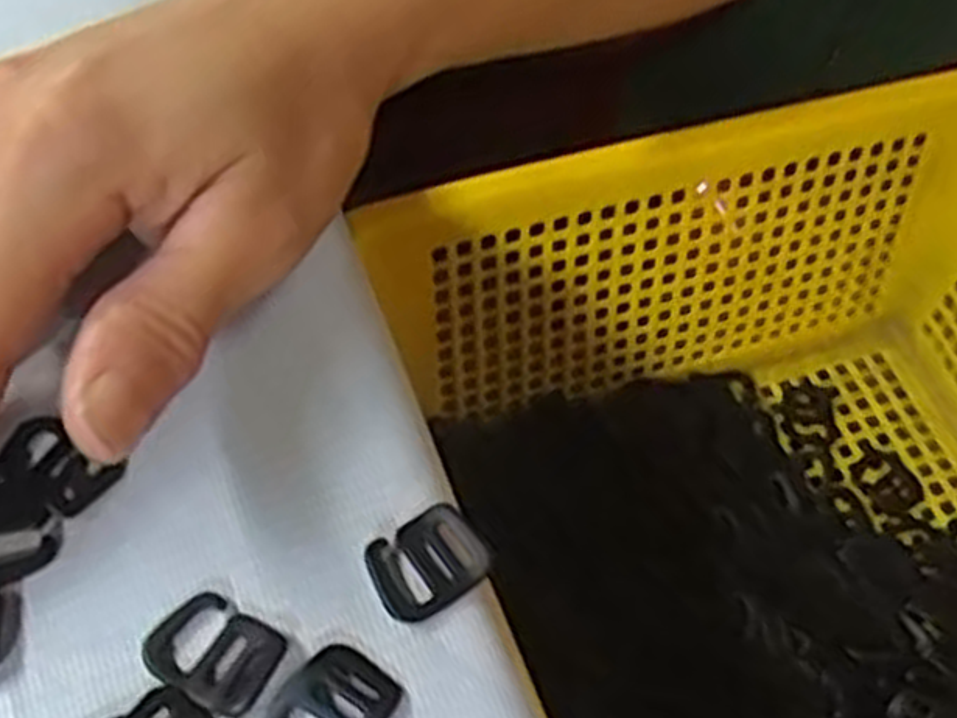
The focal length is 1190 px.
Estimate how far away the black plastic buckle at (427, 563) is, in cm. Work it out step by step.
Endpoints: (377, 595), (479, 535)
Real size ≈ 2.2 cm
Size in the image = √((479 − 377)² + (595 − 535)²) = 118 px
Depth = focal length × real size / size in the image = 1190 × 2.2 / 118 = 22.2 cm
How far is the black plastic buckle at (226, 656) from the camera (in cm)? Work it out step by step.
Endpoints: (157, 625), (264, 691)
Real size ≈ 2.3 cm
Size in the image = √((264 − 157)² + (691 − 625)²) = 126 px
Depth = focal length × real size / size in the image = 1190 × 2.3 / 126 = 21.7 cm
